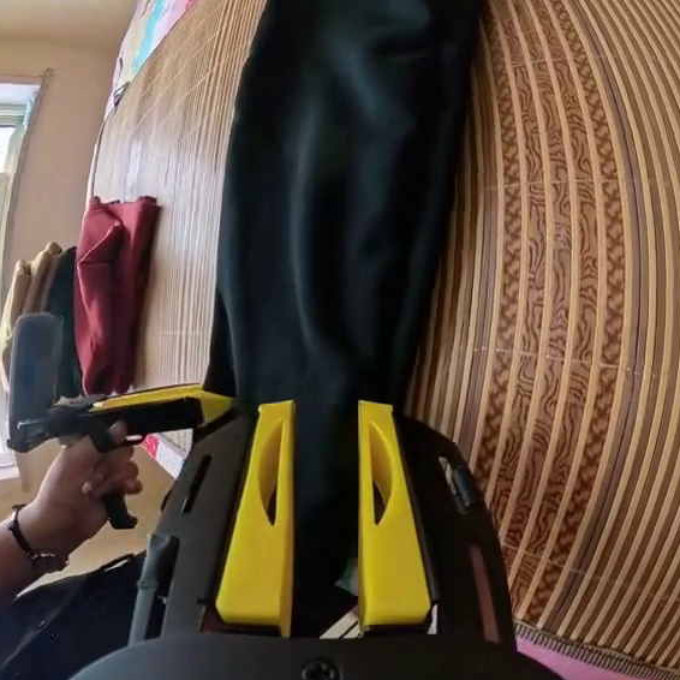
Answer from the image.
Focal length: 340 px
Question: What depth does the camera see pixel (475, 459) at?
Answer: Its depth is about 6.9 inches.

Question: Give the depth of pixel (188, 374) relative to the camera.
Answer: I'd estimate 14.8 inches.

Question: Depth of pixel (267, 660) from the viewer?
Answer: The camera is 1.4 inches from pixel (267, 660).

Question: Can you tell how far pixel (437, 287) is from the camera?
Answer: 8.0 inches from the camera.

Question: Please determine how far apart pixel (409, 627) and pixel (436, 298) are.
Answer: Close to 7.1 inches.

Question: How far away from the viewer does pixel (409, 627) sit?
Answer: Around 1.9 inches.

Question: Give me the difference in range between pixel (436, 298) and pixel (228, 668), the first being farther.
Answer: 6.7 inches more distance.

